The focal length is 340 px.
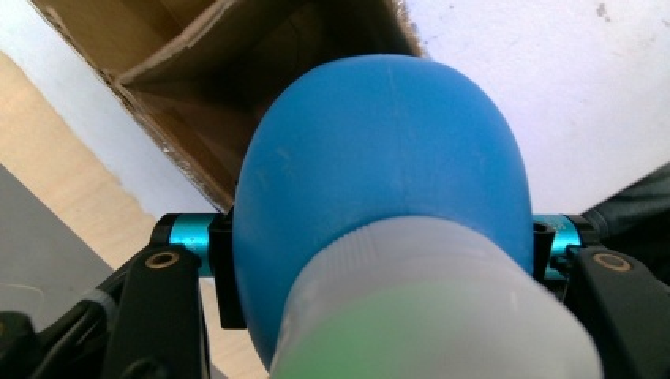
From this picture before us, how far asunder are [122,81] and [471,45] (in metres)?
0.259

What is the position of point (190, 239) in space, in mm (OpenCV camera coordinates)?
(-41, 14, 98)

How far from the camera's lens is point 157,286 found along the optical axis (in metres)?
0.074

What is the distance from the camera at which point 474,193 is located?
8.2 cm

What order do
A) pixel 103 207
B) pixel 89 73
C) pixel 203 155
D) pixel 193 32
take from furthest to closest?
pixel 103 207 > pixel 89 73 > pixel 203 155 > pixel 193 32

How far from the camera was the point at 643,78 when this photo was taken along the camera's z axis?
296mm

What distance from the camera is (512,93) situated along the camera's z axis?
29.4cm

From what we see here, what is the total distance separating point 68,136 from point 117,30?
0.192 meters

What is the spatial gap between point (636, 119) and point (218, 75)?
0.362 m

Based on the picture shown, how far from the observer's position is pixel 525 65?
0.287 metres

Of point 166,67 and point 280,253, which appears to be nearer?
point 280,253

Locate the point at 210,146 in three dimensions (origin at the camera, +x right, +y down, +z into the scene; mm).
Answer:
(-56, -20, 156)

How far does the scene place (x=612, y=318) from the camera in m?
0.066

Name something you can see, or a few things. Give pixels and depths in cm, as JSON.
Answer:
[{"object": "cardboard box", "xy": [237, 71], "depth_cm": 27.3}, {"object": "pale ribbed cap", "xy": [427, 315], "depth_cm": 5.3}, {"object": "blue bottle", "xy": [387, 206], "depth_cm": 7.8}]

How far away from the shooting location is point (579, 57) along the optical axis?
28.7 centimetres

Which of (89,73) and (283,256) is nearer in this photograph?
(283,256)

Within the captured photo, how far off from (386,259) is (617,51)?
0.345m

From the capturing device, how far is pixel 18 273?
36.24 inches
